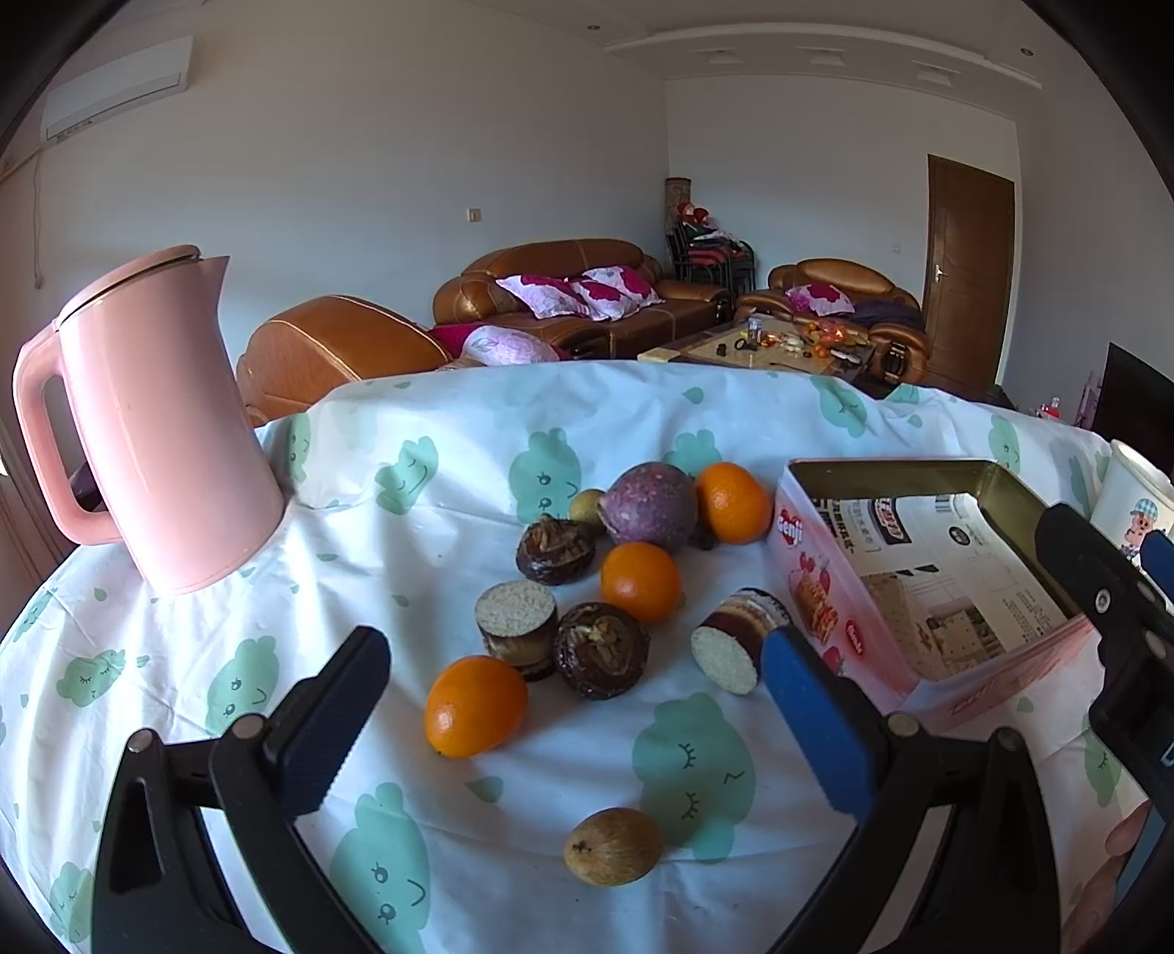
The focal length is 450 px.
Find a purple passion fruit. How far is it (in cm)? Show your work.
Position in the image: (650, 505)
Edge pixels: (601, 497), (699, 512)
Apparent span = √((699 − 601)² + (512 − 497)²) = 99 px
Physical span ≈ 5.0 cm
Distance from the camera = focal length × physical span ÷ apparent span = 450 × 5.0 ÷ 99 = 22.7 cm
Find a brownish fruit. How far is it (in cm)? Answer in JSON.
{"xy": [613, 846], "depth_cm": 9.9}
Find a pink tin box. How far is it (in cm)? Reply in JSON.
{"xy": [925, 661], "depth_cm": 15.5}
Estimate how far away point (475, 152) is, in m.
2.136
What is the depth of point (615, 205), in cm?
323.7
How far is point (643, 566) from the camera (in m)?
0.191
